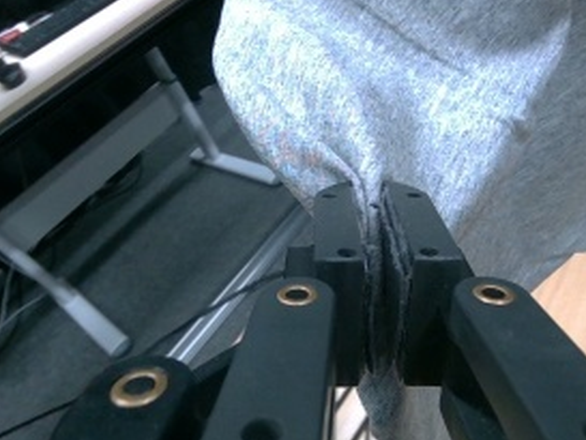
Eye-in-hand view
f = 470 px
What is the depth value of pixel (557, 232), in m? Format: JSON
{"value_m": 0.2}
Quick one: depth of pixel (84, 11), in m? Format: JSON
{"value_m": 1.3}
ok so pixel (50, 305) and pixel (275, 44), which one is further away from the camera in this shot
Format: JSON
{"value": "pixel (50, 305)"}
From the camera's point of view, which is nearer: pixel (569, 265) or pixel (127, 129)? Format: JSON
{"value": "pixel (569, 265)"}
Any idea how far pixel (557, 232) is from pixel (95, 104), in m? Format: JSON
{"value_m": 1.8}
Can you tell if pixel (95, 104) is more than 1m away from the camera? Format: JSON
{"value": true}
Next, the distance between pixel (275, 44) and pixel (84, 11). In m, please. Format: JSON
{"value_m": 1.4}
